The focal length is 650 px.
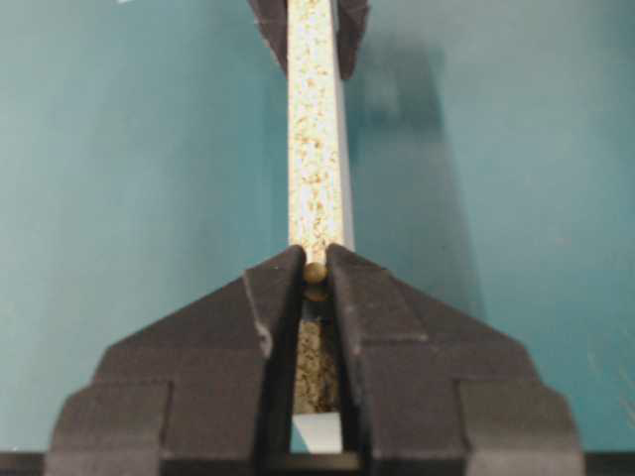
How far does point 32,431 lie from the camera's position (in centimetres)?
19.3

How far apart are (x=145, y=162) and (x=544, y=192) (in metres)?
0.137

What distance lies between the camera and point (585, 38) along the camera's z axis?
23.0 cm

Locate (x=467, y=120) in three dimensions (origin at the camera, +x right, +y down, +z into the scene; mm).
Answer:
(53, -43, 221)

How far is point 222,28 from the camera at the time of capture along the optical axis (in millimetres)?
257

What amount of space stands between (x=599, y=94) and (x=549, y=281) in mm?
73

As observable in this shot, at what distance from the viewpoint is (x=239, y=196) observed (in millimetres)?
220

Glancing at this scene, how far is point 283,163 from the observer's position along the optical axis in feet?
0.734

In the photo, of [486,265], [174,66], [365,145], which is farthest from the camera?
[174,66]

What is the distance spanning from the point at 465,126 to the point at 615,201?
54 millimetres

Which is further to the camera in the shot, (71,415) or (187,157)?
(187,157)

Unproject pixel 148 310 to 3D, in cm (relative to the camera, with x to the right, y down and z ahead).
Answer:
(-5.2, 2.0, 20.5)

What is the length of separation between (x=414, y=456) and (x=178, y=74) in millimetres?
211

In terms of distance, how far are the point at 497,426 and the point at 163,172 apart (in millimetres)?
181

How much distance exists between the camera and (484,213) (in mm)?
203

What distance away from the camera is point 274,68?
0.800 ft

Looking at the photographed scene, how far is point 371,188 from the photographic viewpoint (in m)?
0.214

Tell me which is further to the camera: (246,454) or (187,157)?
(187,157)

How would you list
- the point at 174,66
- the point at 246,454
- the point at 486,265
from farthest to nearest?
the point at 174,66 > the point at 486,265 > the point at 246,454

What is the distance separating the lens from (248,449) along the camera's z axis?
68 millimetres

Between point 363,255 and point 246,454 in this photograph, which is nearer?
point 246,454

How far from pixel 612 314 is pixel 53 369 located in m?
0.168

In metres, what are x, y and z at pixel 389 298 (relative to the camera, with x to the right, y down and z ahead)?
(0.012, 0.008, 0.104)
